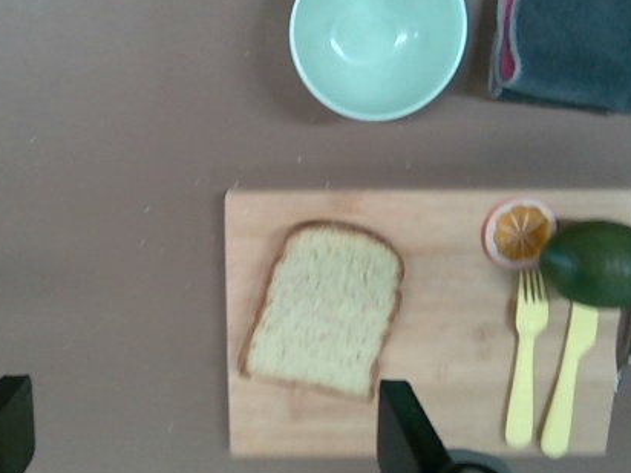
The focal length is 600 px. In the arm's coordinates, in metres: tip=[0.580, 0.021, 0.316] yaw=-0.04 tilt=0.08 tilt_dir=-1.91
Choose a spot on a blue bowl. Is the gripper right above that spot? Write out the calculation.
Blue bowl: at (377, 16)
Where the gripper would land: (242, 177)
Offset right in the image ≈ 0.102 m
Offset up in the image ≈ 0.124 m
Image right, in the arm's axes = (cos(yaw), sin(yaw)) = (cos(-0.04), sin(-0.04)) = (0.999, -0.040)
Image up, in the arm's axes = (-sin(yaw), cos(yaw)) = (0.040, 0.999)
Move = offset right * image right + offset up * image up = 0.102 * (0.999, -0.040) + 0.124 * (0.040, 0.999) = (0.107, 0.120) m
Target = tip + move = (0.580, 0.021) + (0.107, 0.120) = (0.687, 0.141) m
Distance to move = sqrt(0.107^2 + 0.120^2) = 0.161 m
Lined up (within 0.02 m)? 0.161 >= 0.02, so no
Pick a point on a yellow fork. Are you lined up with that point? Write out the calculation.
Yellow fork: at (530, 299)
Where the gripper would land: (242, 177)
Offset right in the image ≈ 0.234 m
Offset up in the image ≈ -0.099 m
Image right, in the arm's axes = (cos(yaw), sin(yaw)) = (cos(-0.04), sin(-0.04)) = (0.999, -0.040)
Image up, in the arm's axes = (-sin(yaw), cos(yaw)) = (0.040, 0.999)
Move = offset right * image right + offset up * image up = 0.234 * (0.999, -0.040) + (-0.099) * (0.040, 0.999) = (0.230, -0.108) m
Target = tip + move = (0.580, 0.021) + (0.230, -0.108) = (0.810, -0.087) m
Distance to move = sqrt(0.230^2 + (-0.108)^2) = 0.254 m
Lined up (within 0.02 m)? 0.254 >= 0.02, so no
